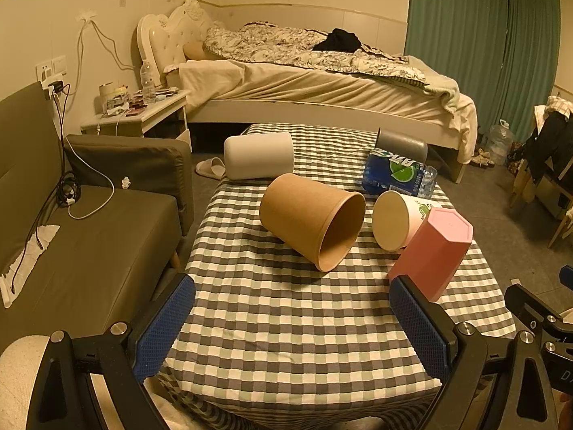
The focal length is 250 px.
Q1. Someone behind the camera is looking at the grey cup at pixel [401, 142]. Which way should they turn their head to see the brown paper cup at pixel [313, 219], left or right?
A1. Left.

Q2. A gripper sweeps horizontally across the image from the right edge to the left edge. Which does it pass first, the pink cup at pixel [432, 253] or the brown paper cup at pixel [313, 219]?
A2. The pink cup.

